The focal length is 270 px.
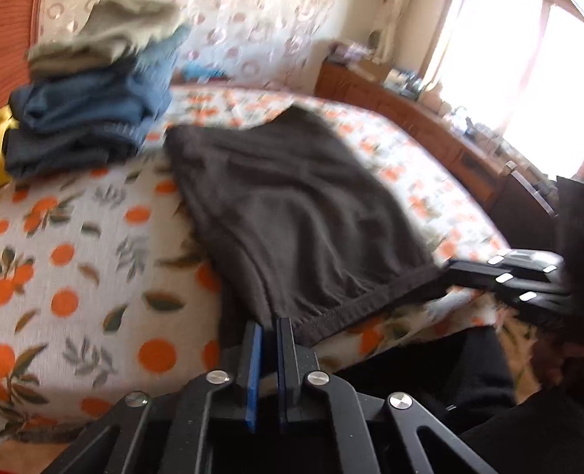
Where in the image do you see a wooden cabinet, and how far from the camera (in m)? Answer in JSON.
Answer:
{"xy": [427, 115], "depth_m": 1.372}

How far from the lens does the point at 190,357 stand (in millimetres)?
124

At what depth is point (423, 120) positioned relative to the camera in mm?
1386

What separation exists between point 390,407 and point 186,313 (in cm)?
12.0

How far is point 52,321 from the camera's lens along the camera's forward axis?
105 mm

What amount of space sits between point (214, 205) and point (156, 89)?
14.2 cm

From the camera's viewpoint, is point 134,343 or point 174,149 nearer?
point 134,343

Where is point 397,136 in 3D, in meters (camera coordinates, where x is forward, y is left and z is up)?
(0.527, -0.234, 0.223)

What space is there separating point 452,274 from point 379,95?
1851 millimetres

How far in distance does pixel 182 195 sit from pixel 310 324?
143mm

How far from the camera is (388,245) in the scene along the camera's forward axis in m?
0.204

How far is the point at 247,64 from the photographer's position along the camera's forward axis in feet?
5.872

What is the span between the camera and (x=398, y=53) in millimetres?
1769

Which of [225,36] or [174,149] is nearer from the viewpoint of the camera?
[174,149]

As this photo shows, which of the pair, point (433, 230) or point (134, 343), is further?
point (433, 230)

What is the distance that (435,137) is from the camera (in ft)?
4.412

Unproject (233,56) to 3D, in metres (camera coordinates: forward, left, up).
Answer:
(1.707, 0.422, 1.433)

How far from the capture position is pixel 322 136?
305mm

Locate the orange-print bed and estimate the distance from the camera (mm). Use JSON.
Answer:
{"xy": [62, 283], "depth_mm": 123}
